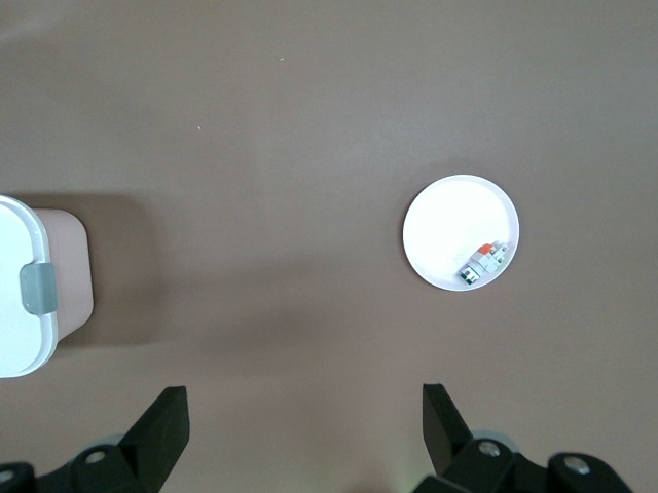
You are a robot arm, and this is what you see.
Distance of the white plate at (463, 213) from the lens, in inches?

25.0

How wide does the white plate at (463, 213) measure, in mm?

183

